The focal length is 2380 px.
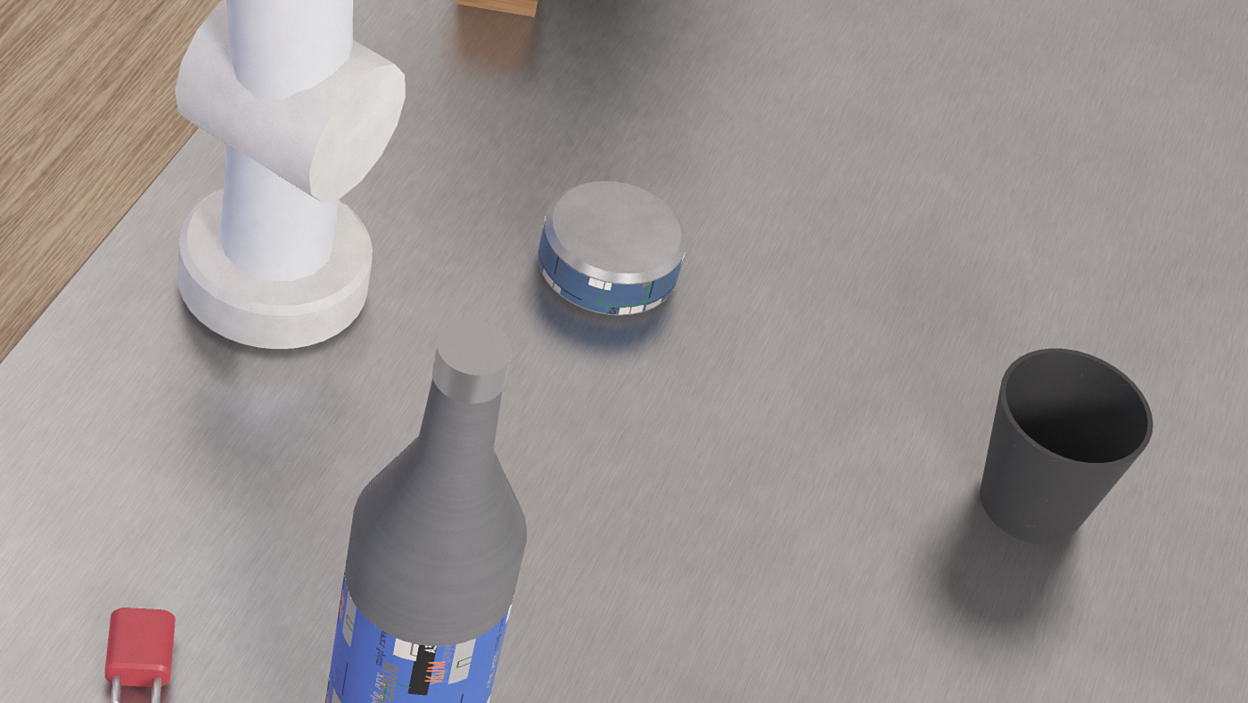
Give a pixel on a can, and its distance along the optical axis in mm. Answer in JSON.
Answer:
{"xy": [611, 248], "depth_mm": 1383}

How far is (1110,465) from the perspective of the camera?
126.7cm

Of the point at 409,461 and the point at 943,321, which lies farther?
the point at 943,321

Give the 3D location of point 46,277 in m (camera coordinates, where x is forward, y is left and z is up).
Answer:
(2.429, 0.590, 0.075)

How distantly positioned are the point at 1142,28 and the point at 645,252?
0.489 meters

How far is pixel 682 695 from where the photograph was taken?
122.0 cm

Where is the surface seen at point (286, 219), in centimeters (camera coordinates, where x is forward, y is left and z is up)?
(128.5, 18.3, 7.1)

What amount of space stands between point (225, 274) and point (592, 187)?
231 millimetres

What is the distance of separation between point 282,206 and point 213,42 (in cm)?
9.9

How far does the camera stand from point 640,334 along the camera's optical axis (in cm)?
138.9

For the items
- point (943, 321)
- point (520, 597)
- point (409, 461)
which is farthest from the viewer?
point (943, 321)

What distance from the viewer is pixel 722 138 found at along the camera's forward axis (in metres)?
1.519

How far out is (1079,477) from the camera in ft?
4.176

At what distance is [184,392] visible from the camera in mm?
1298

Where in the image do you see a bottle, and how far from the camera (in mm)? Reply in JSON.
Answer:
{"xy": [435, 545], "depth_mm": 994}

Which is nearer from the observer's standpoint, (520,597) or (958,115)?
(520,597)

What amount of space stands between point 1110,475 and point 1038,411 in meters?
0.079

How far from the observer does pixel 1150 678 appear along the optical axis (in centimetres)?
128.2

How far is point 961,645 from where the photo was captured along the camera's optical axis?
1.274m
